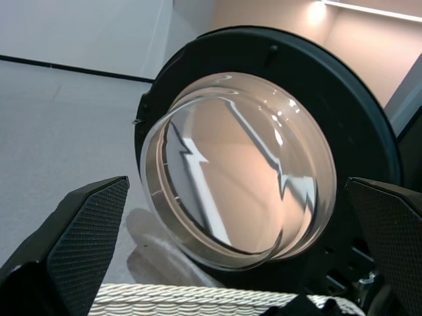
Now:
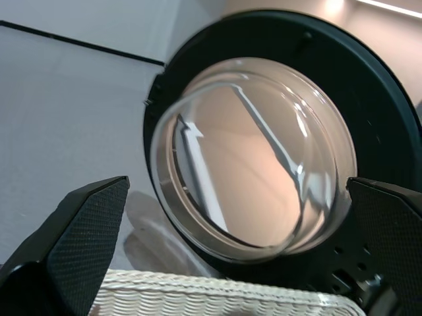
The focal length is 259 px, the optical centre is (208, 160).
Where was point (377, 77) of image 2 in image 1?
[343, 82]
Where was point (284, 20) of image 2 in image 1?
[252, 35]
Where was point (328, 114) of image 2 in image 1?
[303, 120]
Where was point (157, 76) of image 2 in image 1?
[142, 96]
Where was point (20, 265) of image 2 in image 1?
on the gripper
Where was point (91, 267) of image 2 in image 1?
on the gripper
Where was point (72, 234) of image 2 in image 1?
on the gripper
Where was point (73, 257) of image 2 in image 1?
on the gripper
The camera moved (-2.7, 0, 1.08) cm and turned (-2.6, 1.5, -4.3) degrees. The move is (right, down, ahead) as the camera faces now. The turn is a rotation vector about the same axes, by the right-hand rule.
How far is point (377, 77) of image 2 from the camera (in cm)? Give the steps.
Same point in image 1: (343, 82)
Lens distortion: small
With the camera's turn undone = (343, 82) rotated by (2.6, -1.5, 4.3) degrees = (342, 80)
Disparity in x = 342 - 377 = -35 px
Pixels from centre = 342 - 208 = 134 px
Depth = (focal length × move right - pixels from centre × move ahead) / disparity = (259 × (-2.7) - 134 × 1.08) / (-35) = (-699.3 - 144.72) / (-35) = -844.02 / (-35) = 24.1 cm
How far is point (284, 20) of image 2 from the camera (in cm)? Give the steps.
Same point in image 1: (252, 35)
Lens distortion: small
With the camera's turn undone = (252, 35) rotated by (2.6, -1.5, 4.3) degrees = (256, 24)
Disparity in x = 256 - 284 = -28 px
Pixels from centre = 256 - 208 = 48 px
Depth = (focal length × move right - pixels from centre × move ahead) / disparity = (259 × (-2.7) - 48 × 1.08) / (-28) = (-699.3 - 51.84) / (-28) = -751.14 / (-28) = 26.8 cm
